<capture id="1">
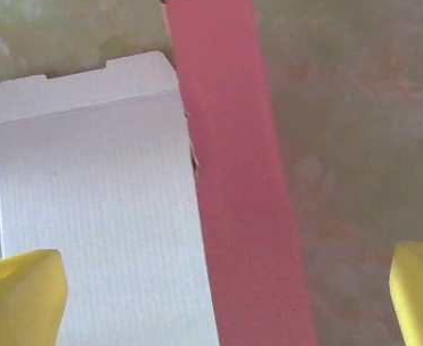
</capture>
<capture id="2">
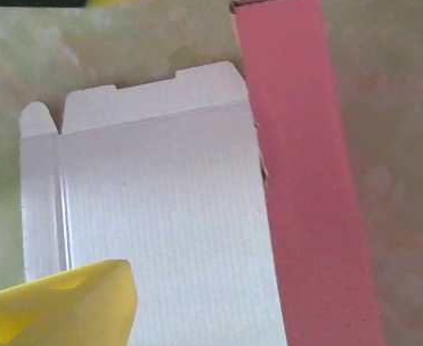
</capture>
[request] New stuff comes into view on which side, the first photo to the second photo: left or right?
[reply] Left
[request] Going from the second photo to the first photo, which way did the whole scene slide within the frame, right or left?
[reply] Left
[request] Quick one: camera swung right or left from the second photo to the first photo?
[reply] Right
